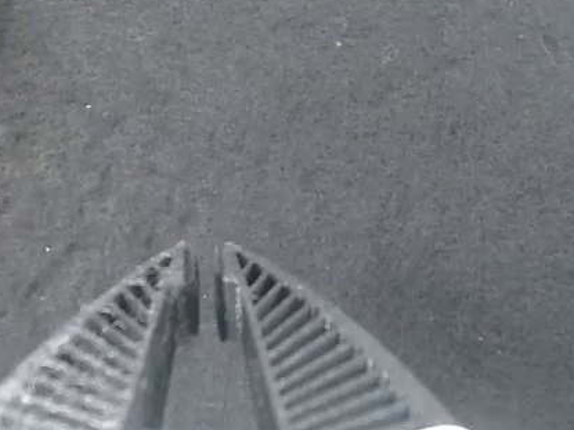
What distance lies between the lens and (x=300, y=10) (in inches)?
9.07

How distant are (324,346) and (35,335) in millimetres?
110

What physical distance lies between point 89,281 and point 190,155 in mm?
52

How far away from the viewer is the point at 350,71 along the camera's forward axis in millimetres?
220

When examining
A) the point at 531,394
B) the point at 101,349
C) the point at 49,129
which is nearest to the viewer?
the point at 101,349

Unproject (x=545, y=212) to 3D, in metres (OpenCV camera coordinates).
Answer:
(0.079, -0.001, 0.199)

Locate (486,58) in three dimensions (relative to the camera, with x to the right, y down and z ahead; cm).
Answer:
(6.9, -5.5, 22.2)

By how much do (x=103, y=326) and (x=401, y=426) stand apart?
52 mm

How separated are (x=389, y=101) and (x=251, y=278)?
10.9cm

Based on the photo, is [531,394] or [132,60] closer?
[531,394]

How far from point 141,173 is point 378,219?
78 millimetres

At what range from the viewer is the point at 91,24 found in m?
0.228

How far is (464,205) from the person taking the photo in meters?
0.200

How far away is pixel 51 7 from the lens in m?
0.231

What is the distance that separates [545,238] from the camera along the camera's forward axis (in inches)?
7.73

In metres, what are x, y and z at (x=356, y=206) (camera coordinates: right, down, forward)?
(0.022, -0.003, 0.199)

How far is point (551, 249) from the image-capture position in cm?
19.5

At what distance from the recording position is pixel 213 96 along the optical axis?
21.5cm

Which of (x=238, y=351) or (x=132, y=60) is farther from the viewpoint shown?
(x=132, y=60)

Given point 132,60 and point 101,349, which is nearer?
point 101,349

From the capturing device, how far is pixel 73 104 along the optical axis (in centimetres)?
21.4

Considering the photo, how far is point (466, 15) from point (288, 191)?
3.78 inches

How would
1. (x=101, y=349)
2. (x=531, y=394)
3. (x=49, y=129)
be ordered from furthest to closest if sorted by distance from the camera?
(x=49, y=129), (x=531, y=394), (x=101, y=349)
